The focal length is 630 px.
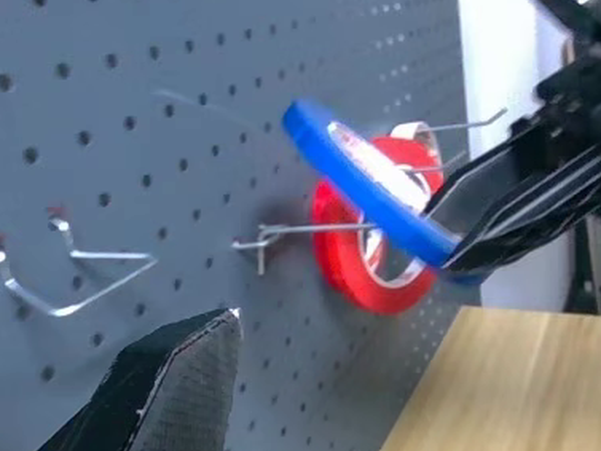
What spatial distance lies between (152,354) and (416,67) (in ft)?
1.571

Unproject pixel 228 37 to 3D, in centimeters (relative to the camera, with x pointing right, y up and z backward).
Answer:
(-3.4, 9.1, -31.8)

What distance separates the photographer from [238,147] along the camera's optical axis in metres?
0.322

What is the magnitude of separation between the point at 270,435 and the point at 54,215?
0.180m

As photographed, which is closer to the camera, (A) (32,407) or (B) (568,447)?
(A) (32,407)

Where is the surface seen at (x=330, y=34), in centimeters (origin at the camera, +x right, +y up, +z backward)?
(2.0, 11.9, -40.0)

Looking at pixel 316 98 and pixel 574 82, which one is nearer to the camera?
pixel 574 82

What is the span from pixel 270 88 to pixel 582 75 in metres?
0.162

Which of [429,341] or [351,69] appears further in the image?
[429,341]

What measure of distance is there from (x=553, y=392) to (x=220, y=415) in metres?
0.488

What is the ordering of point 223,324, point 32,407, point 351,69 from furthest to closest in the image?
point 351,69
point 32,407
point 223,324

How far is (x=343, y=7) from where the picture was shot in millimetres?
414

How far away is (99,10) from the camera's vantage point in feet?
0.832

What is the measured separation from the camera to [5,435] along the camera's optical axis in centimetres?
21.8

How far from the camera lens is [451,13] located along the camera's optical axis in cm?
59.8

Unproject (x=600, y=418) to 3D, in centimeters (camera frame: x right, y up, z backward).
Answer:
(24.0, -15.5, -46.6)

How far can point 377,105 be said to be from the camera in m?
0.459

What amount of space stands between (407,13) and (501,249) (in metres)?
0.317

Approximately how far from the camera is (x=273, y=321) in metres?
0.346

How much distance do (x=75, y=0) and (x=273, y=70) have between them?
0.123 metres

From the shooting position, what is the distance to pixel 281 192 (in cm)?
35.4

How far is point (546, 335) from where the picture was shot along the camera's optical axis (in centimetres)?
59.6

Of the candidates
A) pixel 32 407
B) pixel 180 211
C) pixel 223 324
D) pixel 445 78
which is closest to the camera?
pixel 223 324
